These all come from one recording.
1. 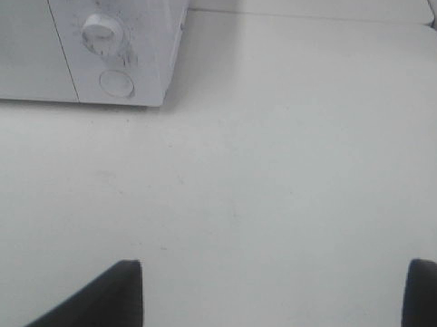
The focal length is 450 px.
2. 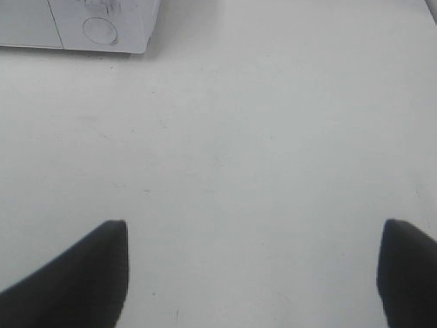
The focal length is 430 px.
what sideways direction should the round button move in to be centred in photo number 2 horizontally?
right
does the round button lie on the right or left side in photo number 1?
left
